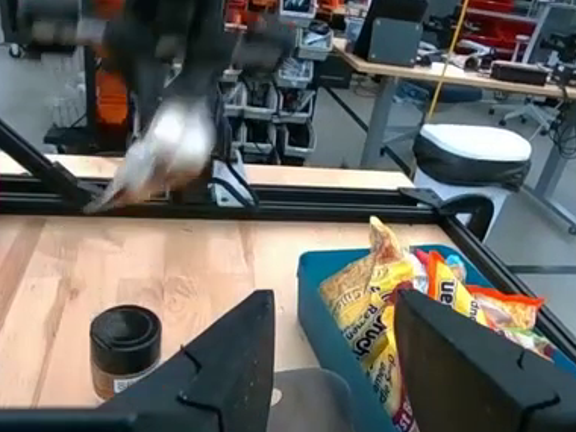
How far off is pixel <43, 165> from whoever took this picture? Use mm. 572 mm from the camera.
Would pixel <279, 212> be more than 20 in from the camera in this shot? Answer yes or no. Yes.
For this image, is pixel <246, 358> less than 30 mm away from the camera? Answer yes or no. No.
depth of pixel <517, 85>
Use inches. It's 94.0 in away.
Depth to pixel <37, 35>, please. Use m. About 0.316 m from the camera.
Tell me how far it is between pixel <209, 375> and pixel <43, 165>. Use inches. Approximately 22.9 in.
